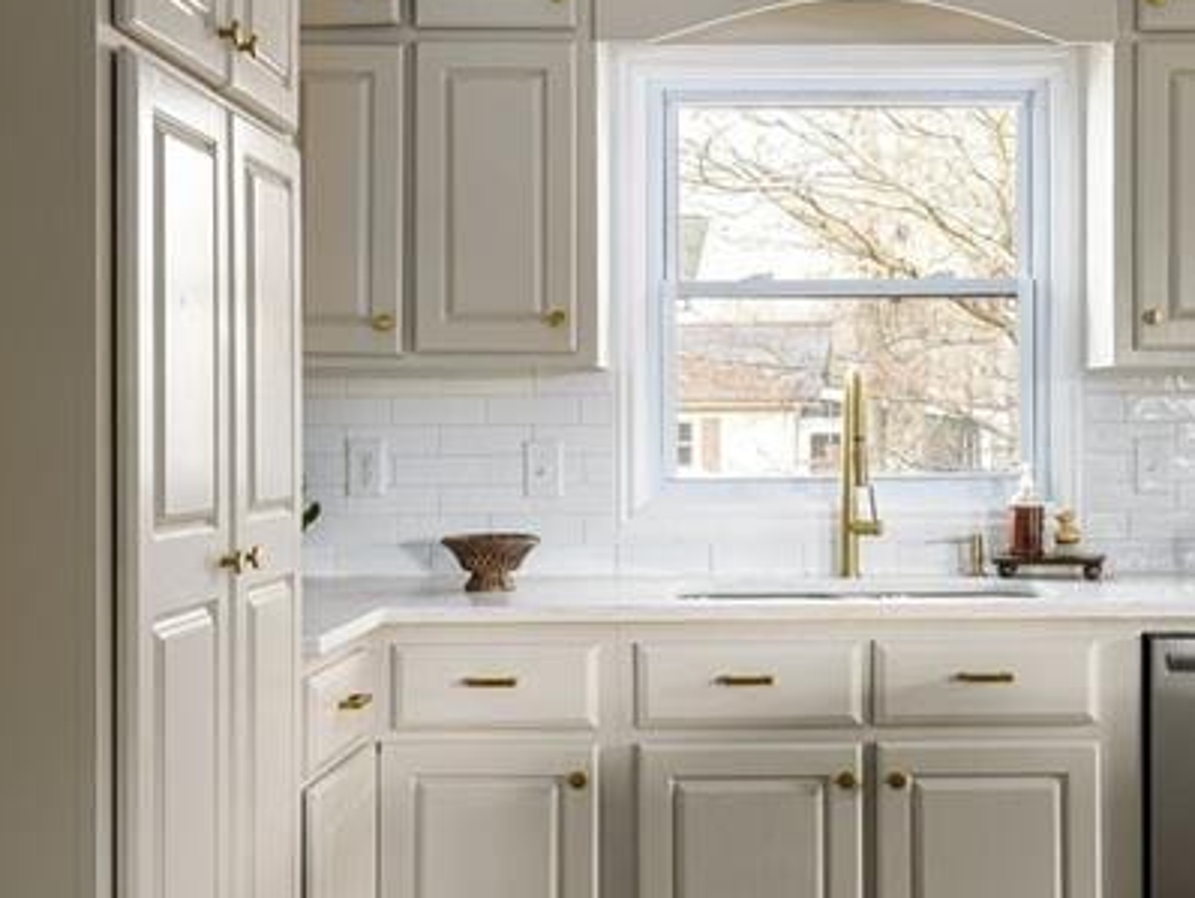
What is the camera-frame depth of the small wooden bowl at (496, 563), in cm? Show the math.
Edge pixels: (441, 542), (539, 542)
True size across the line of sight ≈ 20.3 cm
Apparent size = 539 − 441 = 98 px
Focal length ≈ 1660 px
Distance from the camera = focal length × true size ÷ apparent size = 1660 × 20.3 ÷ 98 = 343.9 cm
